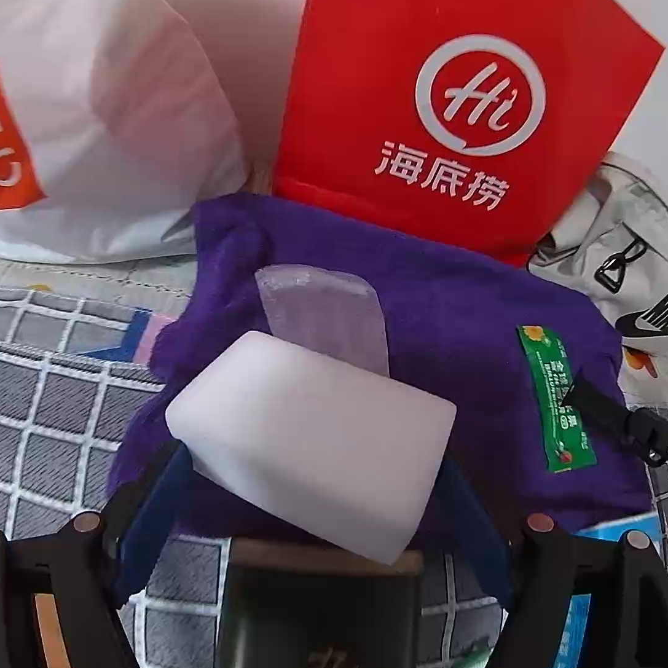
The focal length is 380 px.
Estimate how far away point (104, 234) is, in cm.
20.1
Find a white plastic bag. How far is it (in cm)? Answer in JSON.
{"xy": [72, 104], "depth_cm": 11.1}
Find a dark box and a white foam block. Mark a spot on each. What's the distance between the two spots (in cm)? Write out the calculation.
Dark box: at (318, 639), depth: about 10.7 cm
White foam block: at (305, 430), depth: about 10.6 cm
Offset across the image: about 8.3 cm
Depth offset = 10.7 - 10.6 = 0.1 cm
Total distance = sqrt(offset across the image^2 + depth offset^2) = sqrt(8.3^2 + 0.1^2) = 8.3 cm
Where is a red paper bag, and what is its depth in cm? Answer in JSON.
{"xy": [465, 104], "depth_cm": 18.2}
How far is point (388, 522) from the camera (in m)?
0.090
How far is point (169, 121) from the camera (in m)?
0.164
